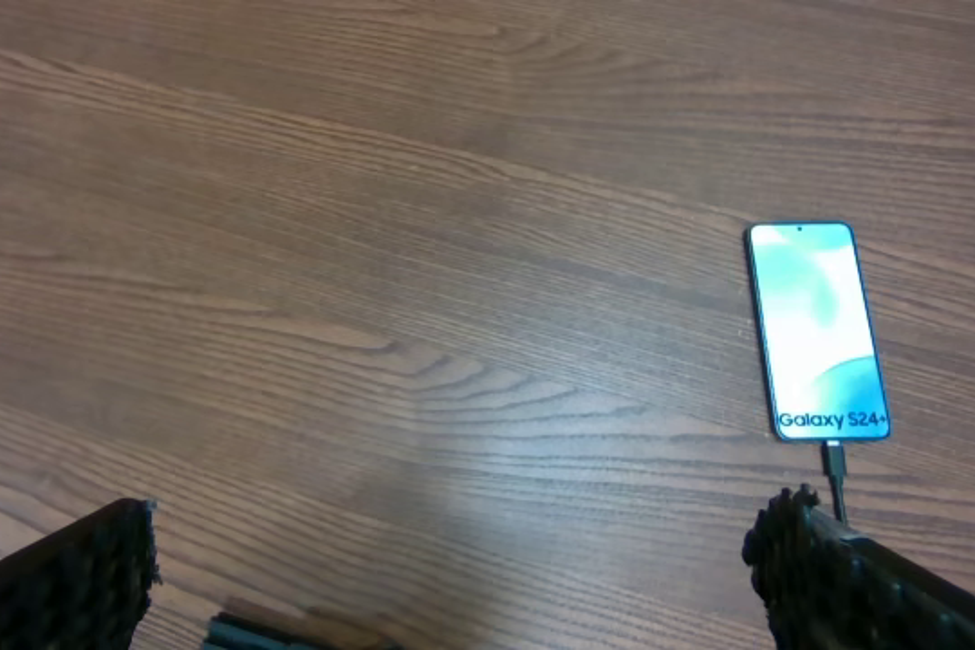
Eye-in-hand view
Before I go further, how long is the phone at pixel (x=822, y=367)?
15.6cm.
